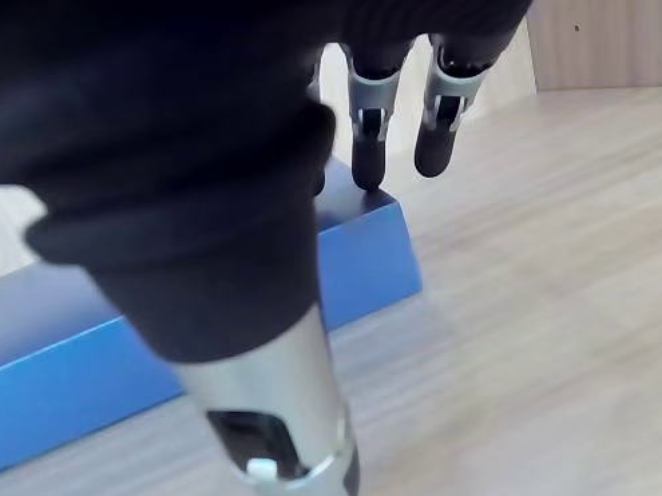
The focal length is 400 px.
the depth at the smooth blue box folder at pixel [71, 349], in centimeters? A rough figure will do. Approx. 13 centimeters
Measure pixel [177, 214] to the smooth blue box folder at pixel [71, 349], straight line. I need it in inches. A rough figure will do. Approx. 4 inches
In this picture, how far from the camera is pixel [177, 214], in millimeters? Approx. 45 millimeters
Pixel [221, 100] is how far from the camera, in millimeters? Approx. 44 millimeters
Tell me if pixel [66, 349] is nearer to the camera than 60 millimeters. No
